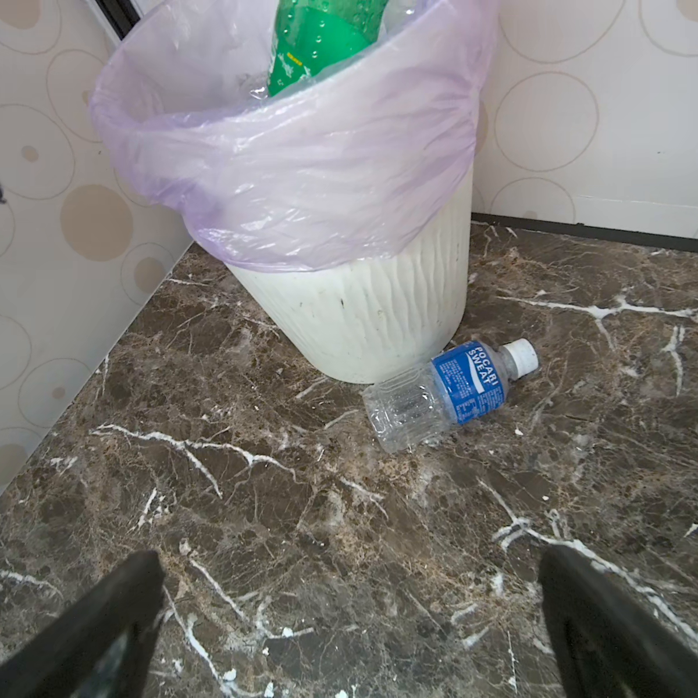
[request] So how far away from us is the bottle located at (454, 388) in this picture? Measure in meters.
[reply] 0.340 m
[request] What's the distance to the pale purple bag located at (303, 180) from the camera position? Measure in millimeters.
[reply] 198 mm
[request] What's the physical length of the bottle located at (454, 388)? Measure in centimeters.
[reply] 16.0 cm
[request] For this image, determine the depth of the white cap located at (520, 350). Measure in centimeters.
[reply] 35.5 cm
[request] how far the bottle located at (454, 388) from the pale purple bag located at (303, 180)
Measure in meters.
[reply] 0.215 m
